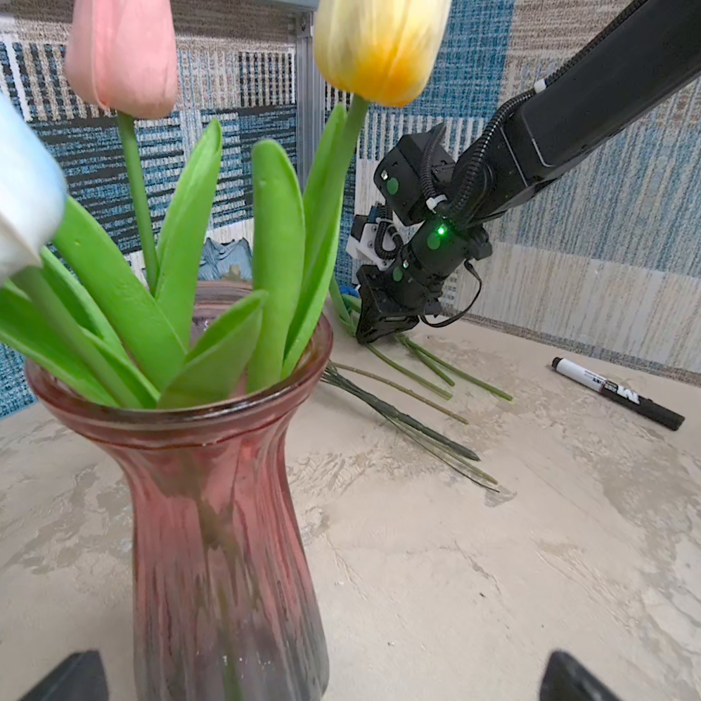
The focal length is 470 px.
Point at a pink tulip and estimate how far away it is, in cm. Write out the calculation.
Pixel: (121, 39)
Opposite edges: (65, 59), (176, 59)
Span in pixels = 176 - 65 = 111 px
Actual span ≈ 3.4 cm
Distance from the camera = focal length · actual span / span in pixels = 470 · 3.4 / 111 = 14.4 cm
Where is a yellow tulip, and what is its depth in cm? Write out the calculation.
Pixel: (379, 39)
Opposite edges: (315, 53), (436, 53)
Span in pixels = 436 - 315 = 121 px
Actual span ≈ 3.2 cm
Distance from the camera = focal length · actual span / span in pixels = 470 · 3.2 / 121 = 12.4 cm
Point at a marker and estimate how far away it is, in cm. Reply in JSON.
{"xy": [567, 367], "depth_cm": 56.6}
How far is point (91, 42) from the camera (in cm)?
14.5
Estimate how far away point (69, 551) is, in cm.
35.4
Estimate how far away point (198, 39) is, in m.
0.596
